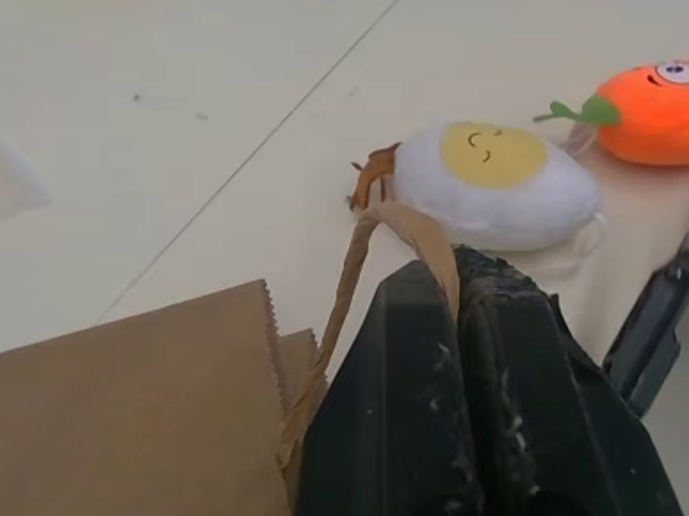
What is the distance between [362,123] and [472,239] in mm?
135

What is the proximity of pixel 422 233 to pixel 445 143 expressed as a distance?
0.23 meters

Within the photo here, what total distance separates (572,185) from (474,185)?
0.138ft

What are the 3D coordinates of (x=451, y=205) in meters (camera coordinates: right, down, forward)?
(0.046, -0.023, 0.304)

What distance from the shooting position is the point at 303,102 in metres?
0.43

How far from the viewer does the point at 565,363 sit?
66 millimetres

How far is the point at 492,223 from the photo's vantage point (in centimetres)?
29.8

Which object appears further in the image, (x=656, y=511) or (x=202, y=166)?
(x=202, y=166)

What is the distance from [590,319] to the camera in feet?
0.97

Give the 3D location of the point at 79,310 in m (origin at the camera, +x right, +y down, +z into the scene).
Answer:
(-0.119, 0.023, 0.325)

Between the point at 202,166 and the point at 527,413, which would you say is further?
the point at 202,166

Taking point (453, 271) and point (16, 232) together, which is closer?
point (453, 271)

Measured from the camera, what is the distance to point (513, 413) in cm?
6.1

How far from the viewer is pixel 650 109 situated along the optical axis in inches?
12.91

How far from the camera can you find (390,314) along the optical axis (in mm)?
73

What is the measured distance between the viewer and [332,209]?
0.36 m

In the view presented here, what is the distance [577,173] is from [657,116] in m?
0.06

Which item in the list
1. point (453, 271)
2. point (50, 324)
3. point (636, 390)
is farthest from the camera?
point (50, 324)

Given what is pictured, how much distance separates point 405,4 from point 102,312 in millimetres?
317

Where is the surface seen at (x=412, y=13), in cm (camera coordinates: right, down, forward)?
(4.8, -17.7, 49.5)

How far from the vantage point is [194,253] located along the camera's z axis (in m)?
0.35

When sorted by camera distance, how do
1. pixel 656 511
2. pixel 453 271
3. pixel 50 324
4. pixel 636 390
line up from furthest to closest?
pixel 50 324 → pixel 636 390 → pixel 453 271 → pixel 656 511
